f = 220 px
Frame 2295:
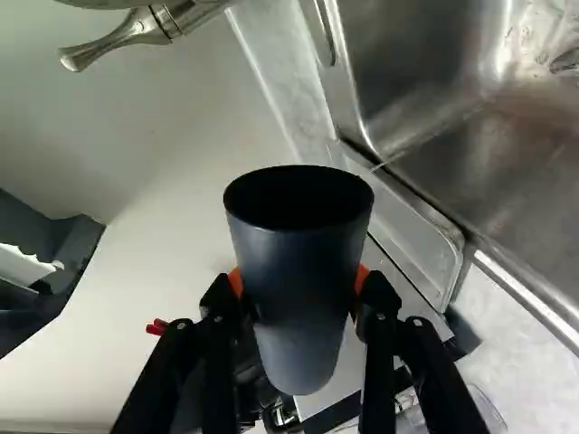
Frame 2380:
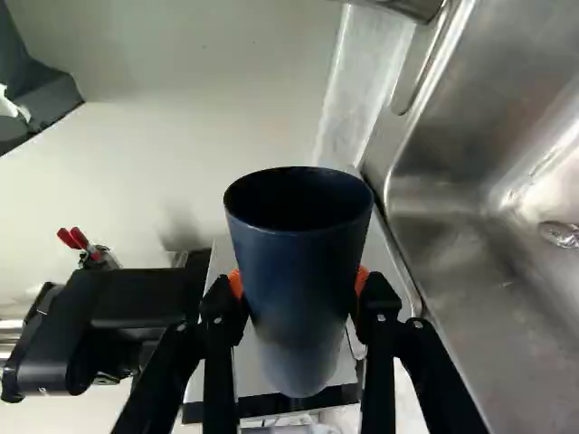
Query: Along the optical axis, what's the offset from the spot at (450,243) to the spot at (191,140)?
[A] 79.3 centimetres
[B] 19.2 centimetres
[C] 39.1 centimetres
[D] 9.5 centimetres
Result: [D] 9.5 centimetres
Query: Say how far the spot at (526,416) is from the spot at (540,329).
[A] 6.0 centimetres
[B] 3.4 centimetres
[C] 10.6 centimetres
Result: [C] 10.6 centimetres
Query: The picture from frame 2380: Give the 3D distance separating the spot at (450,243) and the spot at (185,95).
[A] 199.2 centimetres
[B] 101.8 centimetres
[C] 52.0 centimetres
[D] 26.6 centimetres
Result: [C] 52.0 centimetres
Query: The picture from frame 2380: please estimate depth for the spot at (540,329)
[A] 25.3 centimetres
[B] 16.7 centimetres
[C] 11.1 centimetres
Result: [A] 25.3 centimetres
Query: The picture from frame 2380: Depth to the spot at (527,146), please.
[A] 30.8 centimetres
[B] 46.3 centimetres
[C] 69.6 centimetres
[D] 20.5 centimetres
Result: [A] 30.8 centimetres
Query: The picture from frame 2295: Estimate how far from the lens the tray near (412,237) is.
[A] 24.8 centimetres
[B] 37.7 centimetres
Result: [B] 37.7 centimetres
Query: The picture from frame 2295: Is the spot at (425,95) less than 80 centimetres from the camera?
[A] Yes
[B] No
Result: [A] Yes
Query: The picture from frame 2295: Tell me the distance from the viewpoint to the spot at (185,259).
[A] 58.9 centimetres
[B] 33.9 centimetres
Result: [A] 58.9 centimetres
